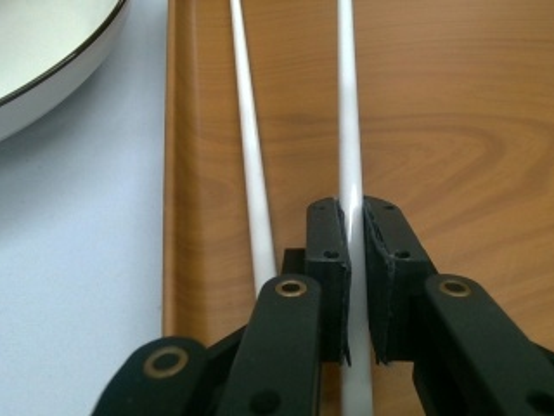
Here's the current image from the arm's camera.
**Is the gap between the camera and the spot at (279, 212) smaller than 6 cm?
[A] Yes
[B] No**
B

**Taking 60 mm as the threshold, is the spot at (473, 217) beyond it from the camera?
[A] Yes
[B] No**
A

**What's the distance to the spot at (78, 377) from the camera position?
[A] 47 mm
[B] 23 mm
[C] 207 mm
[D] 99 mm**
D

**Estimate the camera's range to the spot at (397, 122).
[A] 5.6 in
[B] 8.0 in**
A

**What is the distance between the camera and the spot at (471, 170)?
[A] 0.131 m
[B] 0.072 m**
A

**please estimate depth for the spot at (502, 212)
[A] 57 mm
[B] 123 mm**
B

